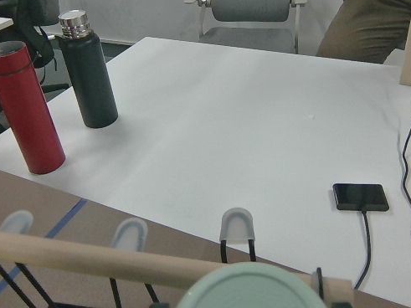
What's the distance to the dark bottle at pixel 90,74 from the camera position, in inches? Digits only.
28.9

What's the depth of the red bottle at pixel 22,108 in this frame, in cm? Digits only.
61.4

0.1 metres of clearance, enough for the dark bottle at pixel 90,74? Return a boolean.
True

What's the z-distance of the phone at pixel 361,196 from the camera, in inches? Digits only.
22.7

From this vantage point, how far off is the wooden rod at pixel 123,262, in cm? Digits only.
20.4

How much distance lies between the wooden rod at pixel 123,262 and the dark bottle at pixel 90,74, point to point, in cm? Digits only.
58.3

